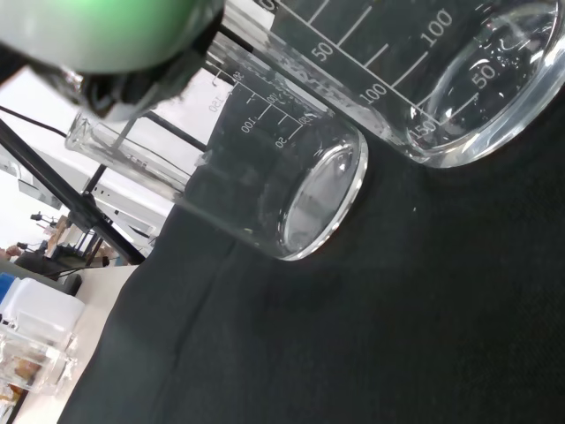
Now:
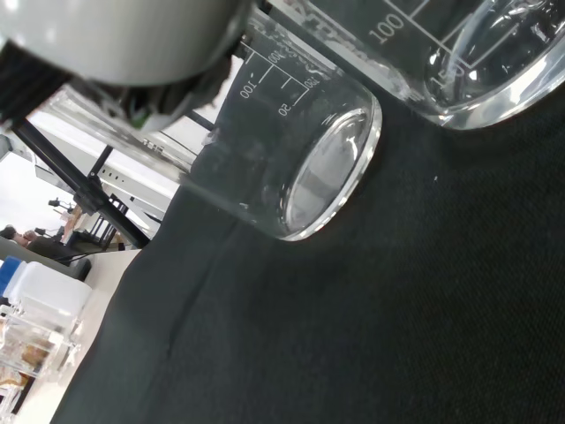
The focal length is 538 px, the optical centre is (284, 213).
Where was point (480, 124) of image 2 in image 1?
[454, 164]
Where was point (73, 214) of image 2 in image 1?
[57, 228]
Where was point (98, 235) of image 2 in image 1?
[82, 249]
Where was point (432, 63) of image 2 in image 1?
[411, 117]
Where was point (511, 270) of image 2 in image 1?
[477, 289]
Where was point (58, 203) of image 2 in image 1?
[40, 217]
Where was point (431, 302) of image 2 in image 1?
[414, 315]
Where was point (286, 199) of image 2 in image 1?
[283, 222]
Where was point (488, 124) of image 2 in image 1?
[461, 164]
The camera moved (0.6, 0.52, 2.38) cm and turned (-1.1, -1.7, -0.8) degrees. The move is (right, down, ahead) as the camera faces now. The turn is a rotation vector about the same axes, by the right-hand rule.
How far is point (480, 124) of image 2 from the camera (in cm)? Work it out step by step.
Same point in image 1: (454, 164)
Lens distortion: small
Without the rotation = (454, 164) rotated by (1.1, 1.7, 0.8) degrees = (473, 156)
Shift in y = 156 - 124 = 32 px
Pixels from centre = 156 - 213 = -57 px
Depth = (focal length * move down - pixels from centre * move ahead) / shift = (538 * 0.52 - (-57) * 2.38) / 32 = (279.76 - (-135.66)) / 32 = 415.42 / 32 = 13.0 cm
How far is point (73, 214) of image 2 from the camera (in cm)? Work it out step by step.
Same point in image 1: (57, 228)
Lens distortion: small
Without the rotation = (57, 228) rotated by (1.1, 1.7, 0.8) degrees = (76, 215)
Shift in x = 76 - 73 = 3 px, too small to triangulate
Depth by eye ≈ 343.7 cm
